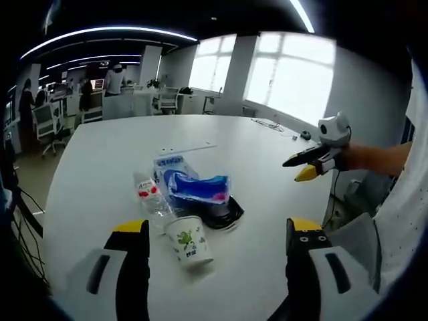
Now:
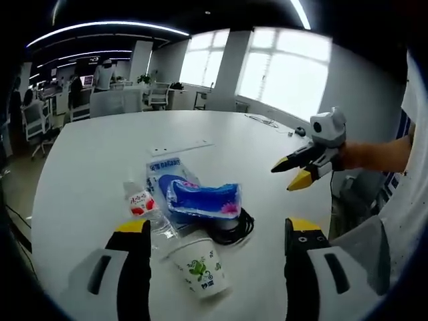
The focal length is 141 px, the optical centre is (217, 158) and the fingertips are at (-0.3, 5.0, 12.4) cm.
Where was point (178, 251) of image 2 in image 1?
[171, 225]
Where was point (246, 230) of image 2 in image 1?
[235, 216]
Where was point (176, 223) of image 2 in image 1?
[175, 207]
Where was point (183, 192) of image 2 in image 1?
[182, 182]
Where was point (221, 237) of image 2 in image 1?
[212, 221]
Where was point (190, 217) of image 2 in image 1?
[186, 202]
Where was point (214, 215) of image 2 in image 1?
[205, 200]
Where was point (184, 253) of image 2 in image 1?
[176, 226]
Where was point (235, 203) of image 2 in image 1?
[224, 192]
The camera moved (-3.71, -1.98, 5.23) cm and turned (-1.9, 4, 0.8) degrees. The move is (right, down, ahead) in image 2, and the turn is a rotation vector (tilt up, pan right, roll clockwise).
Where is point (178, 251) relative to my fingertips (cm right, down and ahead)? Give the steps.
In image 1: (171, 225)
Lens distortion: too large to triangulate
Depth by eye ≈ 15.4 cm
Right of the camera ≈ -5.2 cm
Down from the camera ≈ 12.4 cm
From the fingertips = (right, down, depth) − fingertips = (-5.2, 12.4, 15.4) − (-0.3, 5.0, 12.4) = (-4.9, 7.4, 3.0) cm
Between the fingers? no
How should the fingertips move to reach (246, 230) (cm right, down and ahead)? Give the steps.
In image 1: (235, 216)
Lens distortion: too large to triangulate
Depth by eye ≈ 26.2 cm
Right of the camera ≈ 5.9 cm
Down from the camera ≈ 14.8 cm
From the fingertips = (right, down, depth) − fingertips = (5.9, 14.8, 26.2) − (-0.3, 5.0, 12.4) = (6.2, 9.8, 13.8) cm
Between the fingers? no
